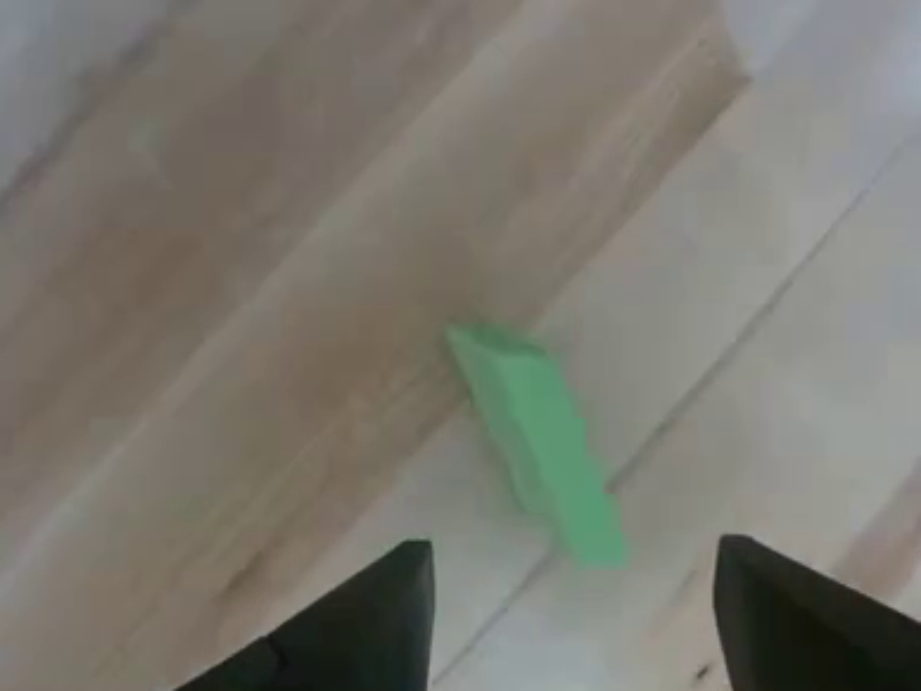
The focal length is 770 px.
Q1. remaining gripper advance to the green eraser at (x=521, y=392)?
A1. approx. 3.9 cm

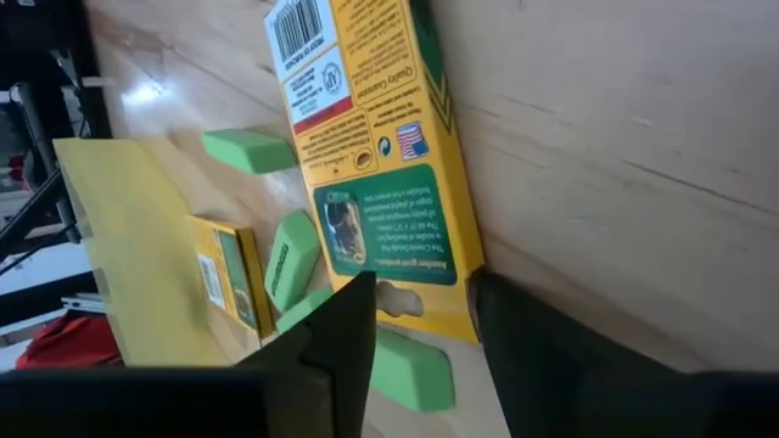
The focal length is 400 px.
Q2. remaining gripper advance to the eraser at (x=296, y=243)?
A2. approx. 6.2 cm

